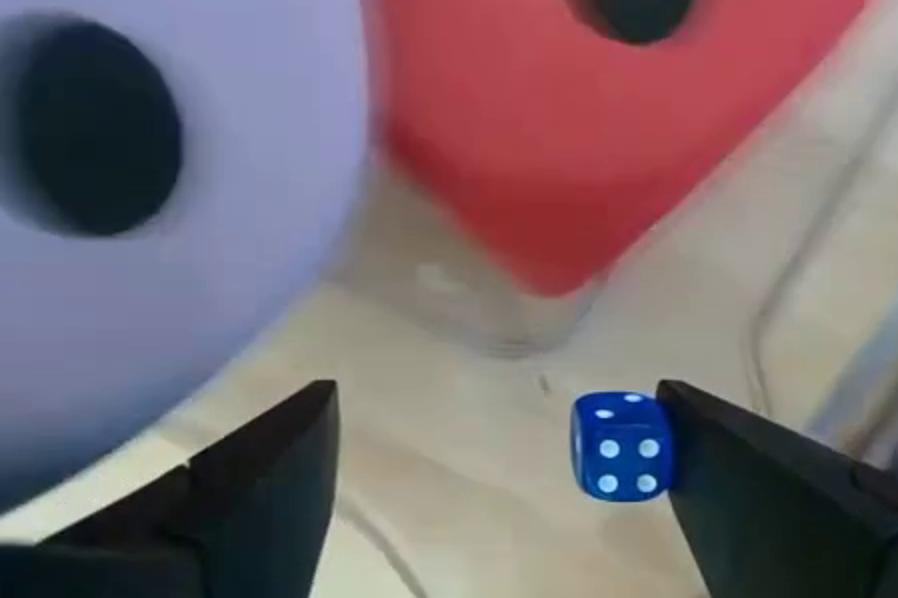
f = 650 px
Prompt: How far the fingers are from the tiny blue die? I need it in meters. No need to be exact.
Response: 0.02

